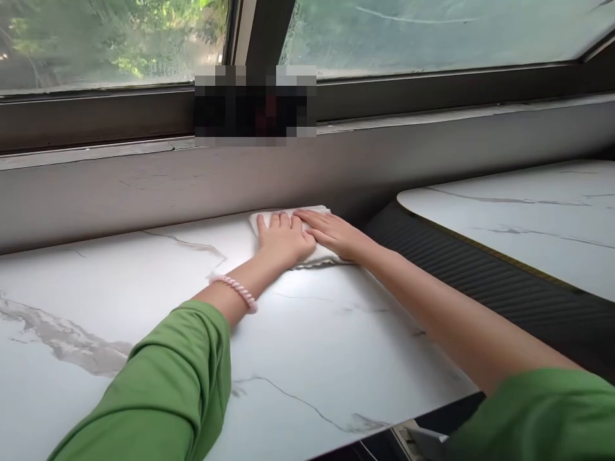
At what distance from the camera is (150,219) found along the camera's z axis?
1.048ft

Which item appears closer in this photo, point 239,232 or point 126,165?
point 126,165

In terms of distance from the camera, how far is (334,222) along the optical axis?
455mm

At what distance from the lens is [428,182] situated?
70.9cm

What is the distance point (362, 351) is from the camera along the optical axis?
0.31m

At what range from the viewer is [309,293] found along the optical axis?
34.3 centimetres

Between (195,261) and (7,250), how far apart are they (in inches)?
13.62

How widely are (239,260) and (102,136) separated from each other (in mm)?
371

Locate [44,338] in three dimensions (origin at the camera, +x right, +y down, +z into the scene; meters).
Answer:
(-0.285, 0.182, 0.127)

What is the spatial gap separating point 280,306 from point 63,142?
0.48 meters

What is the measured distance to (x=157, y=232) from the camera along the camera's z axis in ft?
1.10

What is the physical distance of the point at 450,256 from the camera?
643mm

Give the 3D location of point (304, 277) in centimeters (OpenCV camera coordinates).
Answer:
(-0.3, 9.5, 36.8)

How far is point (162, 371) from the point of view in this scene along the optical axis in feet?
0.39

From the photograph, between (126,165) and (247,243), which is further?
(247,243)

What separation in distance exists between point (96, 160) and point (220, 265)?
0.28m

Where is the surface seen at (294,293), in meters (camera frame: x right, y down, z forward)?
(-0.014, 0.118, 0.333)

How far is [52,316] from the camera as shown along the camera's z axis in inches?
5.73

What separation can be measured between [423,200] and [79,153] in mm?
718

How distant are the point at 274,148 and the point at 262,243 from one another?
0.685 ft
